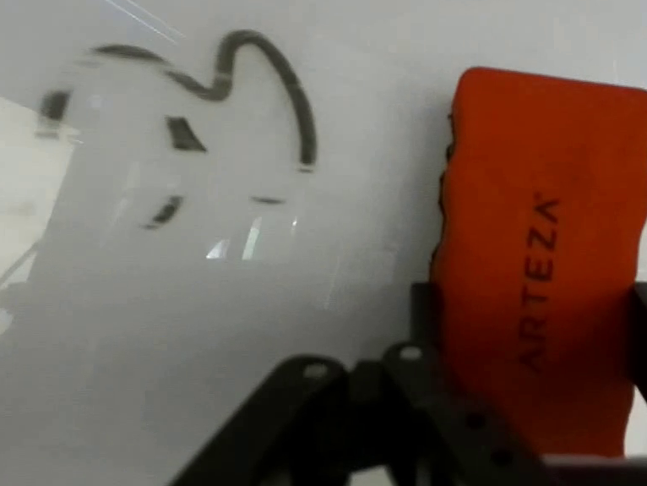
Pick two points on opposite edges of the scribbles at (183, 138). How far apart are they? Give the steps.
Physical size ≈ 1.0 cm
Opposite edges: (169, 116), (192, 151)
Size in the image = √((192 − 169)² + (151 − 116)²) = 42 px
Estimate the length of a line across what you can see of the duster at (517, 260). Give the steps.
Physical size ≈ 5.1 cm
Opposite edges: (435, 253), (636, 272)
Size in the image = √((636 − 435)² + (272 − 253)²) = 202 px
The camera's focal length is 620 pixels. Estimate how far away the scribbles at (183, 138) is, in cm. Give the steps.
Depth = focal length × physical size / size in the image = 620 × 1.0 / 42 = 14.8 cm
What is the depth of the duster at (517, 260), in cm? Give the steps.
Depth = focal length × physical size / size in the image = 620 × 5.1 / 202 = 15.7 cm
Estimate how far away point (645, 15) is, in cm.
21.9
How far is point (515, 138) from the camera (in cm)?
15.5
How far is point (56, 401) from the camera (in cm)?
15.3
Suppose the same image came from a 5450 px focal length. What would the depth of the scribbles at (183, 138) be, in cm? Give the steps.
Depth = focal length × physical size / size in the image = 5450 × 1.0 / 42 = 129.8 cm
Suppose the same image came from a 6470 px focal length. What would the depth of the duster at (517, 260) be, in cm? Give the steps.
Depth = focal length × physical size / size in the image = 6470 × 5.1 / 202 = 163.4 cm
